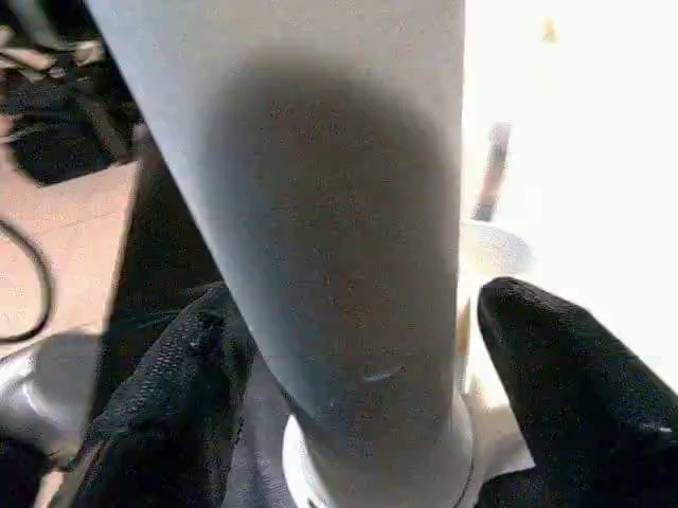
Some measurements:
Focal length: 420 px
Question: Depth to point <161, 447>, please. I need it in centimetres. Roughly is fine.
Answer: 6 cm.

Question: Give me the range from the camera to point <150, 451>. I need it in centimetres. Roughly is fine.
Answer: The camera is 6 cm from point <150, 451>.

